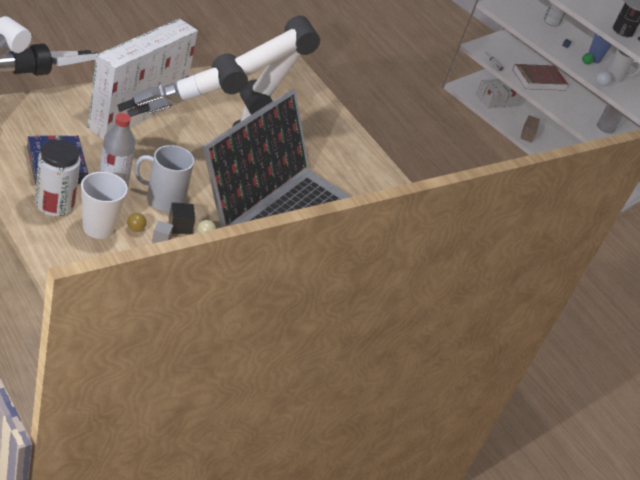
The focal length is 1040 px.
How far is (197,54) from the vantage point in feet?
12.35

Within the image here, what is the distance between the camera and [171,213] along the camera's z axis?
7.129ft

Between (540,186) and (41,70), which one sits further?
(41,70)

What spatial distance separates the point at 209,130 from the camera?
2465 millimetres

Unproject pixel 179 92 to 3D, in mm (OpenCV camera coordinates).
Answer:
(-300, -315, 2225)

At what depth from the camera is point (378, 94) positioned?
3.87 m

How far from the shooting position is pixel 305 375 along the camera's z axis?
1.78 m

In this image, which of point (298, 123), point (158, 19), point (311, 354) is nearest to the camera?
point (311, 354)

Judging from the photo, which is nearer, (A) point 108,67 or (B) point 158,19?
(A) point 108,67

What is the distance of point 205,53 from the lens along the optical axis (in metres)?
3.78

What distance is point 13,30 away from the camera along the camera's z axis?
6.926ft

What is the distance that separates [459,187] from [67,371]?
652mm

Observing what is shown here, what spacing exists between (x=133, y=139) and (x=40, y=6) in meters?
1.82

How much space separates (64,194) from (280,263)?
755 millimetres

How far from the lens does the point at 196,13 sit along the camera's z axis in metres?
3.96

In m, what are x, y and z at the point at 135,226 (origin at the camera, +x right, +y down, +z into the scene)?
(-0.377, -0.028, 2.134)

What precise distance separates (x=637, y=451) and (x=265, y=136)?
1429 mm

